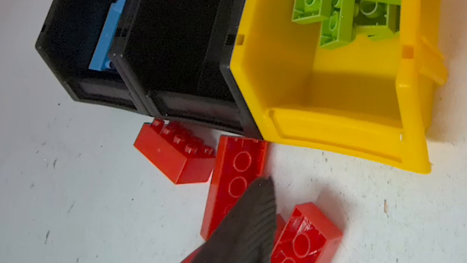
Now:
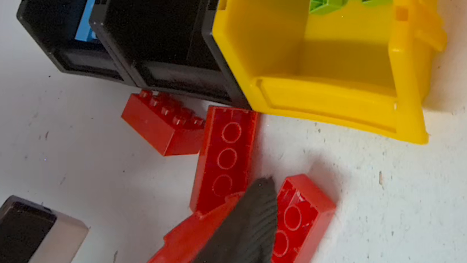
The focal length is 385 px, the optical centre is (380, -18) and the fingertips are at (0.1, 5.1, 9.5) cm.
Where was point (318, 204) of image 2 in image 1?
[326, 232]
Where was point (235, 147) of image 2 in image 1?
[245, 175]
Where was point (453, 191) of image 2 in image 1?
[454, 218]
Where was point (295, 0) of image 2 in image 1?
[306, 36]
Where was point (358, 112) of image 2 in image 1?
[365, 143]
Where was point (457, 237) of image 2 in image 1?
out of view
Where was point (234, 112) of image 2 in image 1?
[245, 141]
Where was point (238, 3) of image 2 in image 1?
[254, 38]
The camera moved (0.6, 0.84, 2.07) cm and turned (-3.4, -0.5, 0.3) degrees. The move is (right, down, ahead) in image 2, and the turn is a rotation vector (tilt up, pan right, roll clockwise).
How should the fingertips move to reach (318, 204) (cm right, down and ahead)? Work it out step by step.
Same point in image 1: (326, 232)
Lens distortion: small
Corrected for the turn = (326, 232) rotated by (3.4, 0.5, -0.3) degrees = (332, 201)
Disparity in x = 332 - 318 = 14 px
Pixels from centre = 332 - 380 = -48 px
Depth = (focal length * move right - pixels from centre * move ahead) / disparity = (385 * 0.6 - (-48) * 2.07) / 14 = (231 - (-99.36)) / 14 = 330.36 / 14 = 23.6 cm
Right of the camera: about -3.8 cm
Down from the camera: about 12.7 cm
Offset = (right, down, depth) - fingertips = (-3.8, 12.7, 23.6) - (0.1, 5.1, 9.5) = (-3.9, 7.6, 14.1) cm
If I closed now, would that point be between the fingertips? no
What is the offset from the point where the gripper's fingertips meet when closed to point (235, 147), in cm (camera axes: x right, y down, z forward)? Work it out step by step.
Same point in image 1: (245, 175)
Lens distortion: small
Corrected for the turn = (245, 175) rotated by (3.4, 0.5, -0.3) degrees = (253, 147)
Disparity in x = 253 - 235 = 18 px
Pixels from centre = 253 - 380 = -127 px
Depth = (focal length * move right - pixels from centre * move ahead) / disparity = (385 * 0.6 - (-127) * 2.07) / 18 = (231 - (-262.89)) / 18 = 493.89 / 18 = 27.4 cm
Right of the camera: about -10.3 cm
Down from the camera: about 10.9 cm
Offset = (right, down, depth) - fingertips = (-10.3, 10.9, 27.4) - (0.1, 5.1, 9.5) = (-10.4, 5.8, 17.9) cm
If I closed now, would that point be between the fingertips? no
